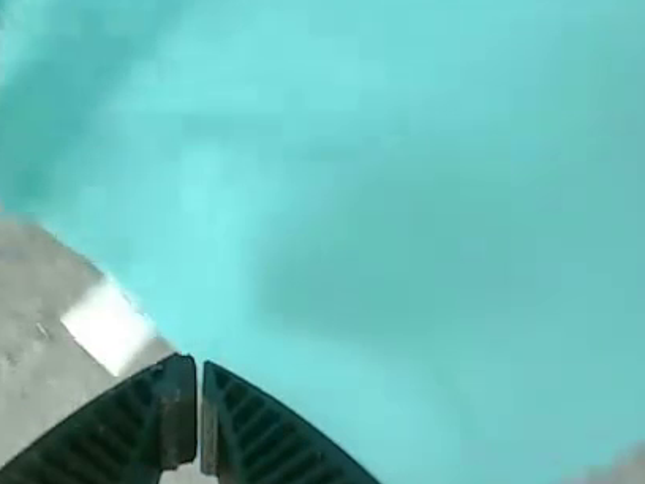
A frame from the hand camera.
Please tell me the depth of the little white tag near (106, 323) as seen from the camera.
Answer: Roughly 0.179m.
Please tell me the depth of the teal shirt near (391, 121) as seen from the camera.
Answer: Roughly 0.143m.
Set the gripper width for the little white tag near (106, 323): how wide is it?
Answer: Just about 0.021m.
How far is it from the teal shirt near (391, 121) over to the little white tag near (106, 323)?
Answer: Looks like 0.085m.
